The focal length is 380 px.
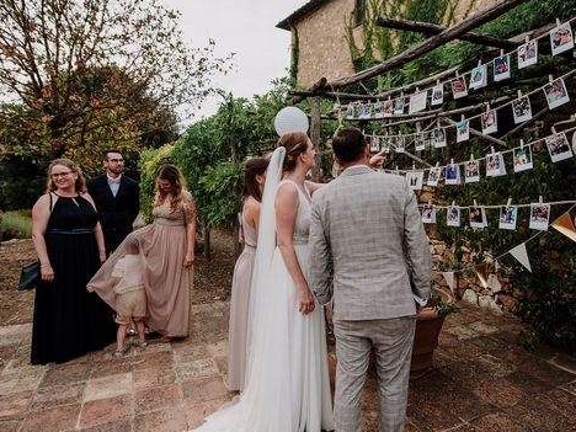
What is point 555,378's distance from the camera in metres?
3.14

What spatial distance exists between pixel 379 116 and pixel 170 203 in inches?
99.7

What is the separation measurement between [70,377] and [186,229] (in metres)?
1.70

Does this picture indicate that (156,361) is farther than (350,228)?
Yes

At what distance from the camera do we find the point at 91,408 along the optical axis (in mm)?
3013

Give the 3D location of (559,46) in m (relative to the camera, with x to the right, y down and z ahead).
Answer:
(1.84, -1.15, 2.43)

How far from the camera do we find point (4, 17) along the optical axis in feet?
22.9

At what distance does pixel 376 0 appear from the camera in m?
12.8

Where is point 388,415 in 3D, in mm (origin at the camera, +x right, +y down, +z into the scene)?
(547, 1079, 2010)

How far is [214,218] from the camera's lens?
666cm

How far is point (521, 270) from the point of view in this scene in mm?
3918

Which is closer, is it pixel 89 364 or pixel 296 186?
pixel 296 186

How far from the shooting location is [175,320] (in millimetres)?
4243

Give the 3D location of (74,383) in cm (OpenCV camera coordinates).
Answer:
(-184, 145, 341)

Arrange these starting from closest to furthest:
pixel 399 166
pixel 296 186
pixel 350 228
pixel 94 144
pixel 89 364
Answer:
pixel 350 228 < pixel 296 186 < pixel 89 364 < pixel 399 166 < pixel 94 144

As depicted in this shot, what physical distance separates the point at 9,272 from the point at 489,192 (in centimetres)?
891

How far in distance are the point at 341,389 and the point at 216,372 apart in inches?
74.1

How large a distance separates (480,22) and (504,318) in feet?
12.0

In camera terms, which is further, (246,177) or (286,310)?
(246,177)

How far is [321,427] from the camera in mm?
2577

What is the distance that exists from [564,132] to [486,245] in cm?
196

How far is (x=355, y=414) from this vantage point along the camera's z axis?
199cm

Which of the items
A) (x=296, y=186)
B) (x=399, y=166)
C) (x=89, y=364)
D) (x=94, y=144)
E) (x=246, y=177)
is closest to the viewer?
(x=296, y=186)
